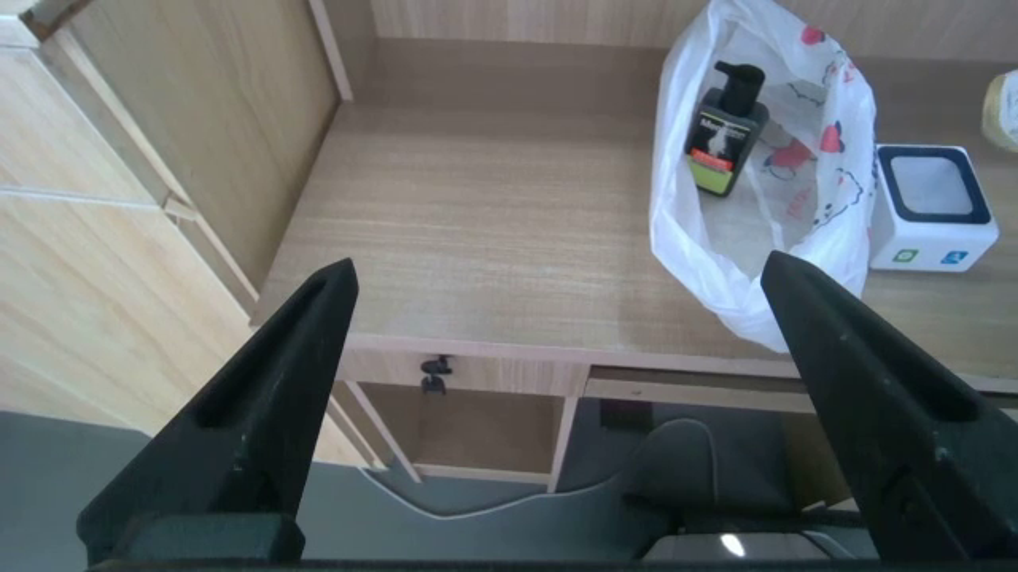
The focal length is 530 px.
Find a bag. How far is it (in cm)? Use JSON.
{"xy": [797, 207], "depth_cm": 52.3}
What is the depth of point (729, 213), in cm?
52.6
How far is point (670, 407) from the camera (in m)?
1.12
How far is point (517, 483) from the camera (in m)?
1.04
